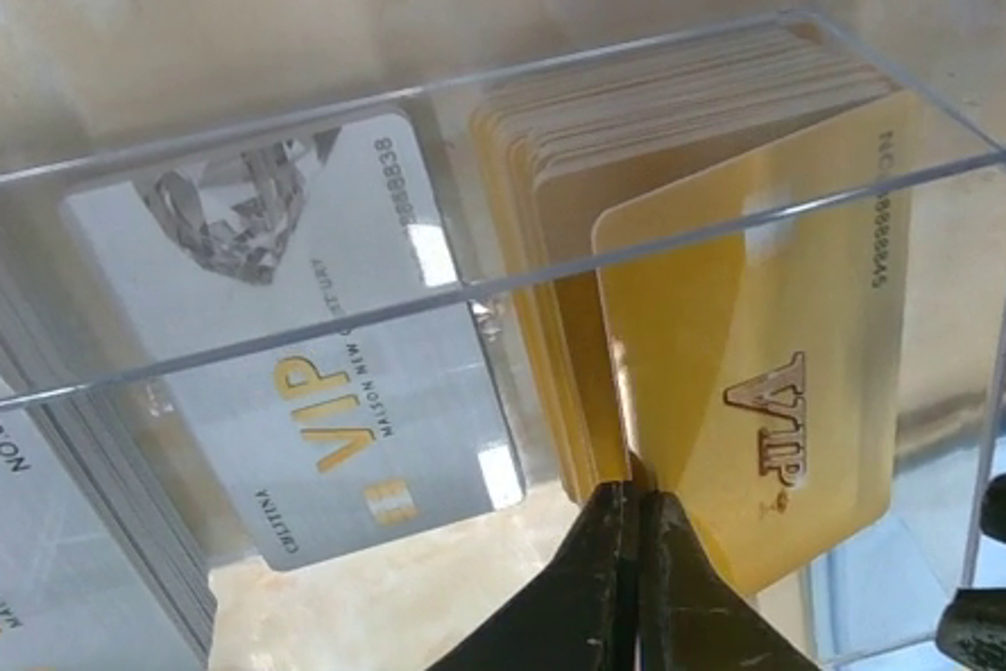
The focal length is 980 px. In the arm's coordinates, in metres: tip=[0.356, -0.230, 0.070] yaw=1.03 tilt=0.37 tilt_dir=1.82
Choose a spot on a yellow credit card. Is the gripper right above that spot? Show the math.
Yellow credit card: at (755, 320)
Going straight down, the gripper lands at: (563, 337)
Offset right in the picture ≈ 0.019 m
Offset up in the picture ≈ 0.028 m
Picture right, in the arm's axes = (cos(yaw), sin(yaw)) = (cos(1.03), sin(1.03)) = (0.515, 0.857)
Picture up, in the arm's axes = (-sin(yaw), cos(yaw)) = (-0.857, 0.515)
Move = offset right · picture right + offset up · picture up = 0.019 · (0.515, 0.857) + 0.028 · (-0.857, 0.515) = (-0.014, 0.031) m
New position = tip + move = (0.356, -0.230) + (-0.014, 0.031) = (0.342, -0.199) m
Distance to move = √((-0.014)² + 0.031²) = 0.034 m
Lined up (within 0.02 m)? 0.034 ≥ 0.02, so no
